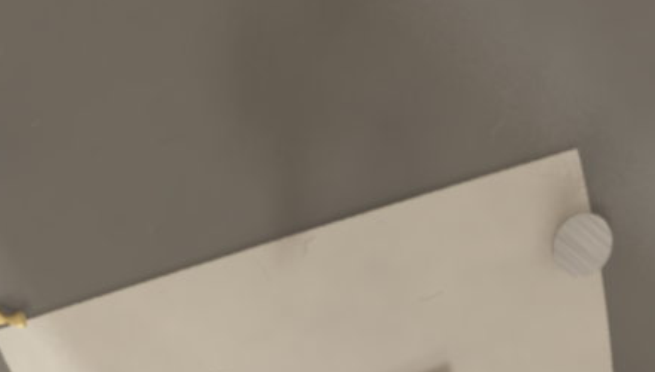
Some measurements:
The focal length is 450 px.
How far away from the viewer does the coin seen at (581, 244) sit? 13.6cm
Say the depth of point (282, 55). 14.6cm
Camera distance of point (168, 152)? 15.6cm
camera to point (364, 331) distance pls 15.3cm
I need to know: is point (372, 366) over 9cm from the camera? yes
